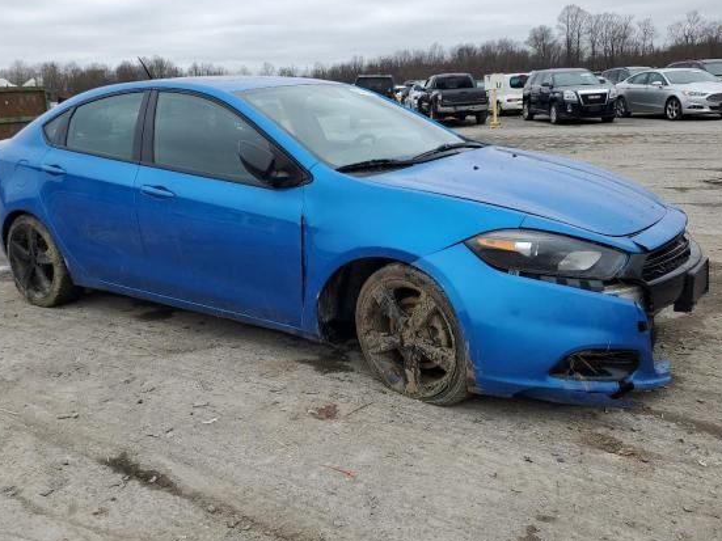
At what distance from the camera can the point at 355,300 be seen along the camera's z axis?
12.7ft

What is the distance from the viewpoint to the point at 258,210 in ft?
12.7

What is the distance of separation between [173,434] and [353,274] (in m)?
1.16

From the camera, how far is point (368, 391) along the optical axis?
374 centimetres

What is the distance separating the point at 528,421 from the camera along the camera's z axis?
338 centimetres

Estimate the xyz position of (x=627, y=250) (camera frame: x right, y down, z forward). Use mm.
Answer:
(1142, -85, 3243)

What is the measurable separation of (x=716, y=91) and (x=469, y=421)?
20.8 meters

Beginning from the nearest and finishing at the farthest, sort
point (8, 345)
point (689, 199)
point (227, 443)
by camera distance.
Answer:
1. point (227, 443)
2. point (8, 345)
3. point (689, 199)

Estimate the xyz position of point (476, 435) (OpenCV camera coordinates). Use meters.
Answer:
(0.50, 0.71, 3.26)

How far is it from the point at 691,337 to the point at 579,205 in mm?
1311

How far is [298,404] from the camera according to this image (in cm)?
362

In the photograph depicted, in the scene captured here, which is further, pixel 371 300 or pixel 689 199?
pixel 689 199

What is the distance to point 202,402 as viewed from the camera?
368 centimetres

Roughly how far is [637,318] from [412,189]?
115cm

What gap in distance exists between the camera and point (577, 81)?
2301 centimetres

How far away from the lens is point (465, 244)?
10.8 feet

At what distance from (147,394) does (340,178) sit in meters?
1.47

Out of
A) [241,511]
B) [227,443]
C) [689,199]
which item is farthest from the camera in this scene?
[689,199]

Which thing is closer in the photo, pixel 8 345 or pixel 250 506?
pixel 250 506

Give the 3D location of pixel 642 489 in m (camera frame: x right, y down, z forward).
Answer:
(1.04, 0.81, 2.81)

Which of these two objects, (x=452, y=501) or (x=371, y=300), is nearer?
(x=452, y=501)

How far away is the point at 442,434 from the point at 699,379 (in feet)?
4.55

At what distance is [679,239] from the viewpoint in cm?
369
